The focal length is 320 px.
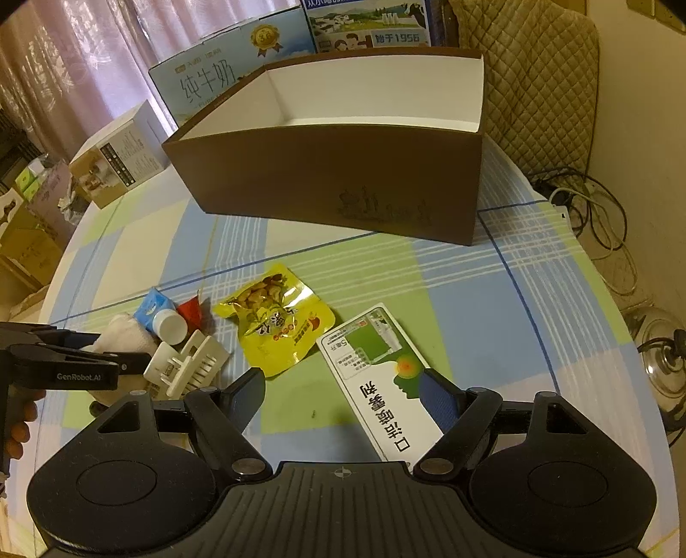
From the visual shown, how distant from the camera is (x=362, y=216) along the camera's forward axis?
0.30 m

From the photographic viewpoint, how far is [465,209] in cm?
24.2

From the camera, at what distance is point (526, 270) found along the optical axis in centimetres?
25.0

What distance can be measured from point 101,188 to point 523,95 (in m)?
0.92

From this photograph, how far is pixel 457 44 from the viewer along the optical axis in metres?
0.45

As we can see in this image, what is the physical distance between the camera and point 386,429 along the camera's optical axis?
0.585ft

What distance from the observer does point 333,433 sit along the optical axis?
0.701ft

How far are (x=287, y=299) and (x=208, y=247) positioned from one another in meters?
0.16

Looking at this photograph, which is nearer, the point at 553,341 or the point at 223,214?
the point at 553,341

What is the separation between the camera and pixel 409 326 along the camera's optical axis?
0.25 m

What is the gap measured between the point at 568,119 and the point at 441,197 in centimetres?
67.2

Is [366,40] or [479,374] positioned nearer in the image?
[479,374]

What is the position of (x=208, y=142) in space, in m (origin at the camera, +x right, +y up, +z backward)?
(-0.135, 0.155, -0.276)

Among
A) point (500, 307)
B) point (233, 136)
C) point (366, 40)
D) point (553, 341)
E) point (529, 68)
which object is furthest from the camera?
point (529, 68)

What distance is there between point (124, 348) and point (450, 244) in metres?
0.31

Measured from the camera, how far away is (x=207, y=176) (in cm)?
32.6

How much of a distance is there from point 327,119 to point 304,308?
1.202 ft

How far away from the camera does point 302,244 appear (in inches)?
12.77

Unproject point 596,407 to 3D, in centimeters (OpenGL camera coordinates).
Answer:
(18.6, -8.1, -17.1)

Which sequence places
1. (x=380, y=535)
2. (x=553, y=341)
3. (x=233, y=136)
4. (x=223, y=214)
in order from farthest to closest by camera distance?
1. (x=223, y=214)
2. (x=233, y=136)
3. (x=553, y=341)
4. (x=380, y=535)

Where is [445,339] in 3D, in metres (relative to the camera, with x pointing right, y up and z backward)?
(0.078, -0.032, -0.235)

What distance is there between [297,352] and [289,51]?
48.0 cm

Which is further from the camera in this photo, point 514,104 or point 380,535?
point 514,104
